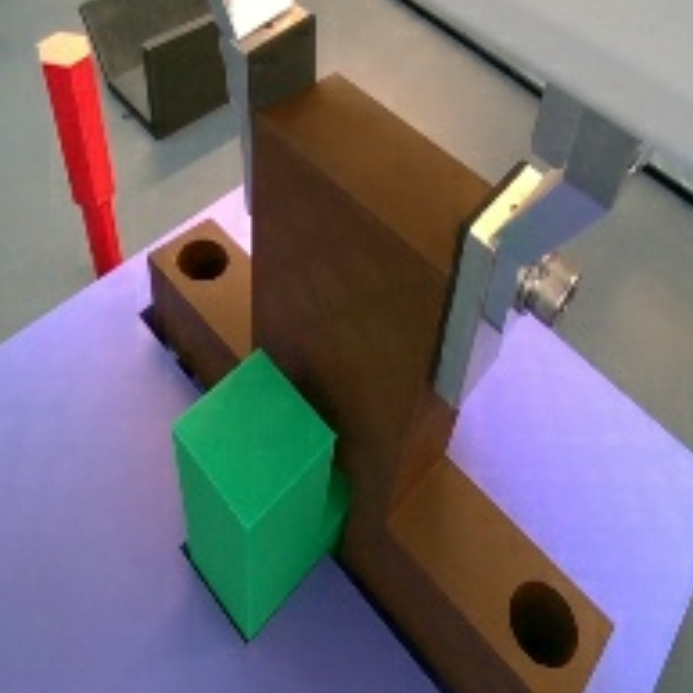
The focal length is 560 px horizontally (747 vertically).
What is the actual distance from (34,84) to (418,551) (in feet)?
1.248

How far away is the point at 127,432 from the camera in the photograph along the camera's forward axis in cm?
20.0

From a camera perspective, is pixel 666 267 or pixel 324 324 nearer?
pixel 324 324

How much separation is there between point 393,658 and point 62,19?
1.470 ft

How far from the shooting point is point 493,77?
474 mm

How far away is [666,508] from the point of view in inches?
8.39

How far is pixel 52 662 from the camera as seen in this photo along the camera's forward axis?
0.157 metres

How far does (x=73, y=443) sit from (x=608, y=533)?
19.4 centimetres

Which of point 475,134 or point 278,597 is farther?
point 475,134

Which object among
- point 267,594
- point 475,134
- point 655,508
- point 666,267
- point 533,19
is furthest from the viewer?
point 475,134

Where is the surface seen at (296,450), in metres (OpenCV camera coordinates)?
(-0.013, 0.020, 0.141)

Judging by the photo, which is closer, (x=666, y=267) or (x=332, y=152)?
(x=332, y=152)

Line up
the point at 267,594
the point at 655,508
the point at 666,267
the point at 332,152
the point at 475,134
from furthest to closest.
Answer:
the point at 475,134 > the point at 666,267 > the point at 655,508 > the point at 267,594 > the point at 332,152

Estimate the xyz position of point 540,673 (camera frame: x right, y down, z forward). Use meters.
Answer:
(0.053, 0.067, 0.150)

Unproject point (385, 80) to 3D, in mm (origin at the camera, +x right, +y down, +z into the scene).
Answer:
(31, -156, 451)

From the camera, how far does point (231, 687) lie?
0.161m

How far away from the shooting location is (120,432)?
19.9 cm

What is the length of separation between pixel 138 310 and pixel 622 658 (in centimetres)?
20.3

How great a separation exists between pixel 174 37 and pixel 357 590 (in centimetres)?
28.8

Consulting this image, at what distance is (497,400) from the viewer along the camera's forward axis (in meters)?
0.230

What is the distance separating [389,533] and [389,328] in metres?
0.058

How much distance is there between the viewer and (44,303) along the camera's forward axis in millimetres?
296

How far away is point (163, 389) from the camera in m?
0.211
